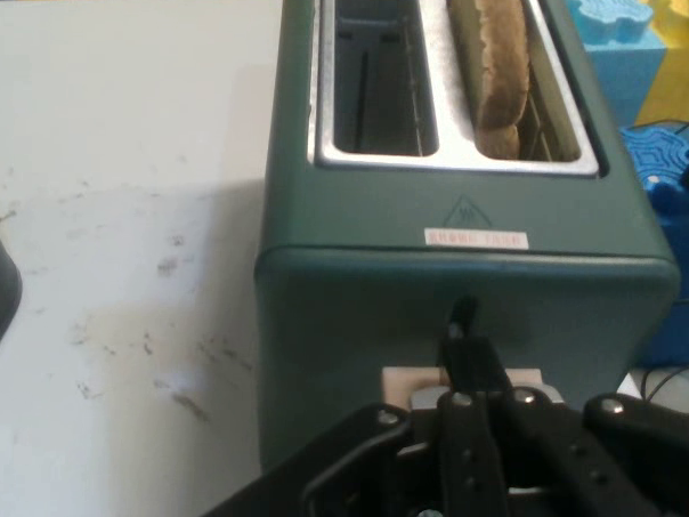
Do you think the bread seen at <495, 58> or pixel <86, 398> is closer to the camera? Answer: The bread seen at <495, 58> is nearer.
